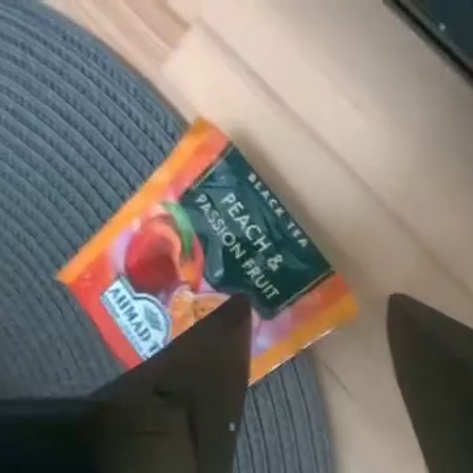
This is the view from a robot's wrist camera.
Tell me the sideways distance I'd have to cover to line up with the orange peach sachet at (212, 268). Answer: Left 31 mm.
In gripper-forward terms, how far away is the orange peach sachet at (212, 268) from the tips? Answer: 14 mm.
